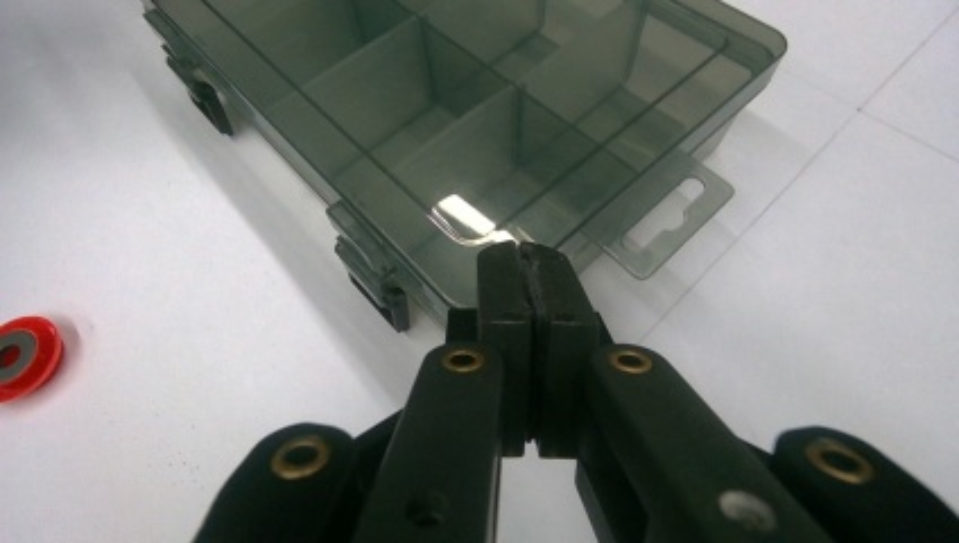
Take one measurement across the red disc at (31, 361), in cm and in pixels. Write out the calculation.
Real size ≈ 2.5 cm
Edges: (31, 317), (31, 390)
Apparent size = 390 - 317 = 73 px
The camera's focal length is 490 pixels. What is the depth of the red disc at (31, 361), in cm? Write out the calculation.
Distance = focal length × real size / apparent size = 490 × 2.5 / 73 = 16.8 cm
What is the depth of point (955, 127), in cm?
18.5
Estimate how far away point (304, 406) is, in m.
0.15
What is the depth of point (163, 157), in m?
0.20
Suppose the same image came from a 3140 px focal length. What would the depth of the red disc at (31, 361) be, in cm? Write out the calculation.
Distance = focal length × real size / apparent size = 3140 × 2.5 / 73 = 107.5 cm
